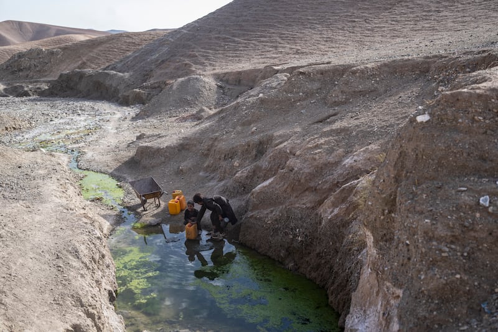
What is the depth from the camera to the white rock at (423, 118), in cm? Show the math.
Edge pixels: (415, 120), (430, 116)
Real size parallel to the image plane ≈ 17.9 cm
Apparent size = √((430 - 415)² + (120 - 116)²) = 16 px
Focal length ≈ 430 px
Depth = focal length · real size / apparent size = 430 · 17.9 / 16 = 481.1 cm
